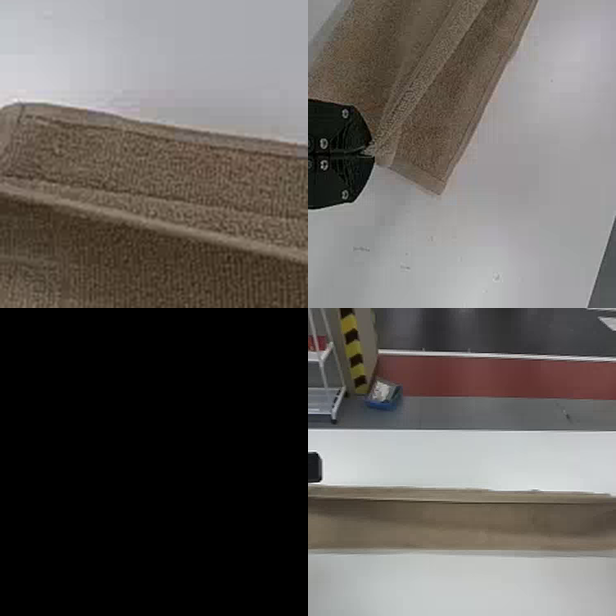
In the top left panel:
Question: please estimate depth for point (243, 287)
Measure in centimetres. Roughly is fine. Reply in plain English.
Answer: The distance from the camera to point (243, 287) is 19 cm.

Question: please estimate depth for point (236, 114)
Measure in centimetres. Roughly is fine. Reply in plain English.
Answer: The distance from the camera to point (236, 114) is 24 cm.

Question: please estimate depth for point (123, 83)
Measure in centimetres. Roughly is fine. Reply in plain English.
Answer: The distance from the camera to point (123, 83) is 25 cm.

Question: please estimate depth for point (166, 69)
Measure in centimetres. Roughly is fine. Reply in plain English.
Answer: The distance from the camera to point (166, 69) is 25 cm.

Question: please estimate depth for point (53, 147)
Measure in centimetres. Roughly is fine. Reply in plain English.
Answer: The distance from the camera to point (53, 147) is 22 cm.

